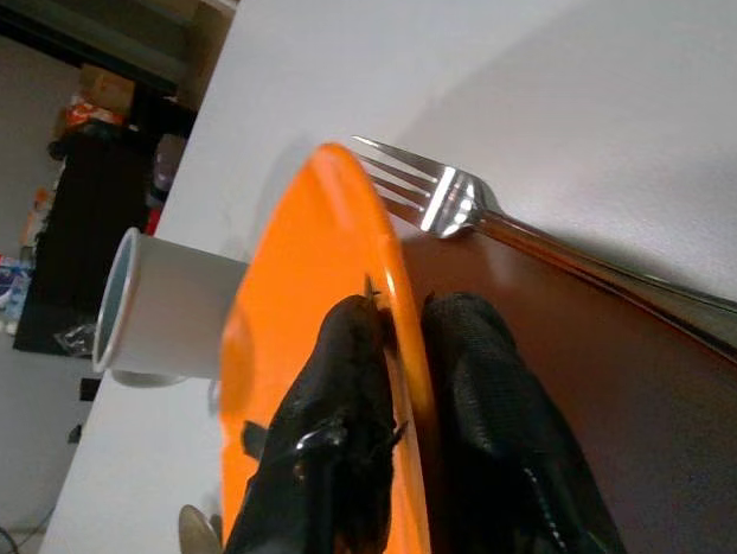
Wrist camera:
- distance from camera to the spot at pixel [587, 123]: 12 cm
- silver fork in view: true
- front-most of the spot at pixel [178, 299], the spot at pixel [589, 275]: the spot at pixel [589, 275]
